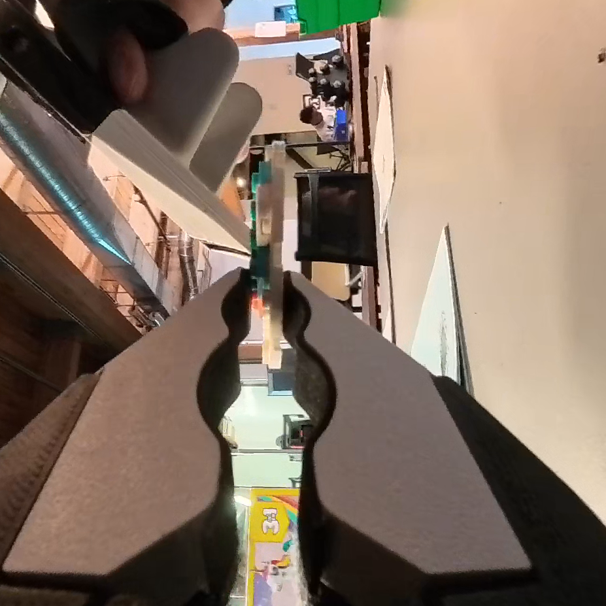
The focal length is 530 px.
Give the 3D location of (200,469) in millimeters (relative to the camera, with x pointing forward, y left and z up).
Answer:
(75, 15, -25)

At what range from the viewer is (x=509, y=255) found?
0.193m

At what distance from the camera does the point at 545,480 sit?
0.254 ft

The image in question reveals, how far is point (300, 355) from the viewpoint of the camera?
10.6 centimetres

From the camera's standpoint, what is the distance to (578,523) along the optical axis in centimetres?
7.1

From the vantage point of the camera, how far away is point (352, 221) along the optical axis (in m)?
2.429

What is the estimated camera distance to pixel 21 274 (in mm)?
3715

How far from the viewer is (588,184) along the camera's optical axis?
133 millimetres

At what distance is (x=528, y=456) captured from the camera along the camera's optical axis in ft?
0.267

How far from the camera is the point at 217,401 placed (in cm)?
9.7
